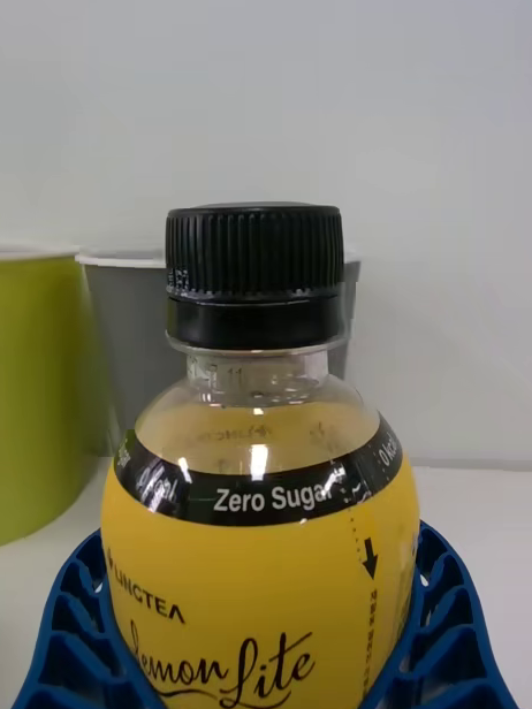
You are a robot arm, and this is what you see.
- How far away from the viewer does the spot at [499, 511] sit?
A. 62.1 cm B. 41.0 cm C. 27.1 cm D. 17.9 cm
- B
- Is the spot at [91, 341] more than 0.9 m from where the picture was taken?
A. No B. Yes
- A
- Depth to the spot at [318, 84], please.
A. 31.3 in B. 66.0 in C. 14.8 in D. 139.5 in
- C
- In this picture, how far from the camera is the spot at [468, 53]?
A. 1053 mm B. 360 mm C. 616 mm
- B
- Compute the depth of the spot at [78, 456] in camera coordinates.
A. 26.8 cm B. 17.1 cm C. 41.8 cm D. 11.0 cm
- C
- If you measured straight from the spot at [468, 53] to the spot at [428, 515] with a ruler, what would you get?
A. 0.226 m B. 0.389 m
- B
